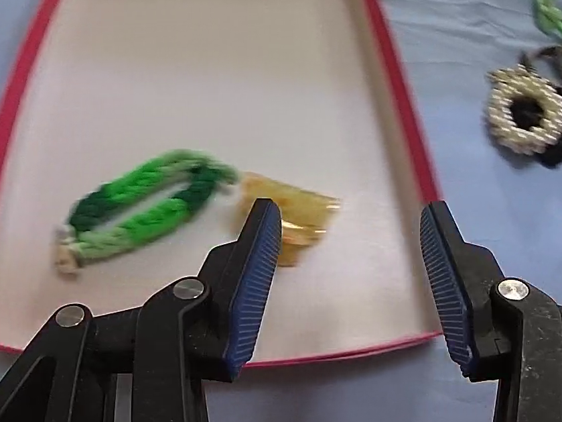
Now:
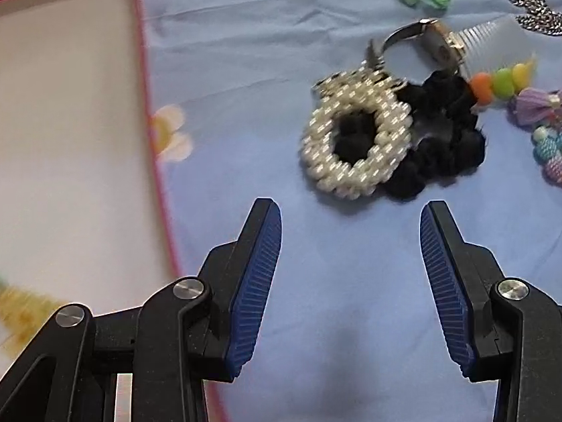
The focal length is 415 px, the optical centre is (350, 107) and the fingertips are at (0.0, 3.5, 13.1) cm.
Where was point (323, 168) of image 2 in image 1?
[506, 129]
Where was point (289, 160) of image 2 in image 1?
[476, 122]
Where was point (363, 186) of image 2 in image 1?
[538, 145]
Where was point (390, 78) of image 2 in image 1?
[542, 79]
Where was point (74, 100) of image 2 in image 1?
[300, 38]
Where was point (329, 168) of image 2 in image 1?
[511, 129]
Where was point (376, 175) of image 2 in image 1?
[549, 138]
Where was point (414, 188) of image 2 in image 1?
[558, 159]
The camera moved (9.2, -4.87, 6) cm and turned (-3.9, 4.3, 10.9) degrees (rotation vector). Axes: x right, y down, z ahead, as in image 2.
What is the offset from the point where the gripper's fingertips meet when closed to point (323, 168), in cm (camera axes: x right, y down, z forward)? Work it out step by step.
Same point in image 1: (506, 129)
Lens distortion: too large to triangulate
Estimated depth ≈ 19.4 cm
Right of the camera = (x - centre x) × depth / focal length = (323 - 350) × 19.4 / 415 = -1.3 cm
Down from the camera = (y - centre y) × depth / focal length = (168 - 107) × 19.4 / 415 = 2.9 cm
Offset = (right, down, depth) - fingertips = (-1.3, 2.9, 19.4) - (0.0, 3.5, 13.1) = (-1.3, -0.6, 6.3) cm
Between the fingers? no
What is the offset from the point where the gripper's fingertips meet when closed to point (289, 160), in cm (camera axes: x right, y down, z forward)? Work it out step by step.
Same point in image 1: (476, 122)
Lens distortion: small
Corrected for the turn = (476, 122) rotated by (3.9, -4.3, -10.9) degrees = (441, 73)
Shift in x = 441 - 289 = 152 px
Pixels from centre = 441 - 350 = 91 px
Depth = (focal length × move right - pixels from centre × move ahead) / shift = (415 × 9.2 - 91 × 6) / 152 = (3818 - 546) / 152 = 3272 / 152 = 21.5 cm
Right of the camera = (x - centre x) × depth / focal length = (289 - 350) × 21.5 / 415 = -3.2 cm
Down from the camera = (y - centre y) × depth / focal length = (160 - 107) × 21.5 / 415 = 2.7 cm
Offset = (right, down, depth) - fingertips = (-3.2, 2.7, 21.5) - (0.0, 3.5, 13.1) = (-3.2, -0.8, 8.4) cm
Between the fingers? no
